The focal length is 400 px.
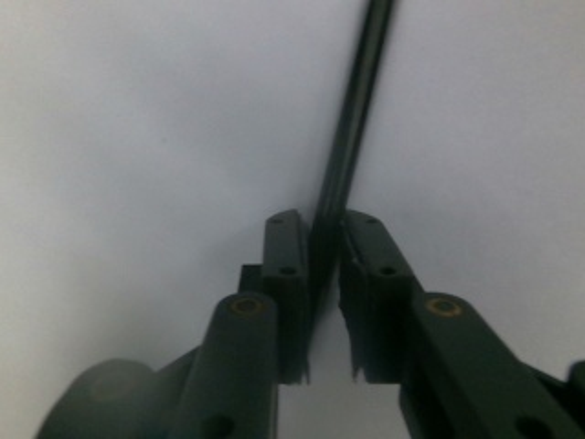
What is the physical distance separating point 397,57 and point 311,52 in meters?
0.021

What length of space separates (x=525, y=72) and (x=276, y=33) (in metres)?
0.062

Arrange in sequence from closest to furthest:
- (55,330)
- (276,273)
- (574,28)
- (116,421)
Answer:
(116,421), (276,273), (574,28), (55,330)

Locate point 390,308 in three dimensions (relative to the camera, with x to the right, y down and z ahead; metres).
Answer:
(0.017, 0.016, 0.070)

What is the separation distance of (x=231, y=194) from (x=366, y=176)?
3.6 centimetres

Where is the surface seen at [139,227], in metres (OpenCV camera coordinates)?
(-0.043, 0.002, 0.111)

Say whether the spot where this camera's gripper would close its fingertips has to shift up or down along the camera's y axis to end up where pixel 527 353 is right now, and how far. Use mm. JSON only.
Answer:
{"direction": "down", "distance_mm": 33}

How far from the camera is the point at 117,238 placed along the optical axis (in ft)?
0.366

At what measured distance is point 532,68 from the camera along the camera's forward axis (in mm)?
98

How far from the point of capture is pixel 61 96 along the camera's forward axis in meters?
0.103

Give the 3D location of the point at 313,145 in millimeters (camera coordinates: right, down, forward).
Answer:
(5, -19, 104)

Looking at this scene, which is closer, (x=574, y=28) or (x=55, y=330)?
(x=574, y=28)

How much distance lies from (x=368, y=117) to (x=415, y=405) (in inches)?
2.63

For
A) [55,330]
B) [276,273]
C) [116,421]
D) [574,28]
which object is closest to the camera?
[116,421]

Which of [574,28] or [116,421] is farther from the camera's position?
[574,28]

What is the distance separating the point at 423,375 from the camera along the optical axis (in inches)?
2.40

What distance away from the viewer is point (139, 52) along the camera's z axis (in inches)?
3.94

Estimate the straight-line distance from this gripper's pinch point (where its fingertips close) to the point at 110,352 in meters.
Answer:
0.071

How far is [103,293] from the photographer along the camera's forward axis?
0.379 ft

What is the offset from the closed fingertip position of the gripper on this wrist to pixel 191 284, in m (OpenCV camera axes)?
(-0.036, 0.012, 0.001)

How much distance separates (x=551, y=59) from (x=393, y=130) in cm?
4.1

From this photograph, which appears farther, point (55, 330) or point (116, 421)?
point (55, 330)

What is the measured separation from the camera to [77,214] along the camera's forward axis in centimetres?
11.0

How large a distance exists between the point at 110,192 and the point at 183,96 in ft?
0.111

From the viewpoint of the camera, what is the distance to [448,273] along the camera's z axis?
111 millimetres

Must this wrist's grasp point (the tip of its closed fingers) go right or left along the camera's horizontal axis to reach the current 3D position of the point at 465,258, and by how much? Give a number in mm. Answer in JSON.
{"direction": "right", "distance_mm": 41}

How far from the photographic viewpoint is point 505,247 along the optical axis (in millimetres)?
109
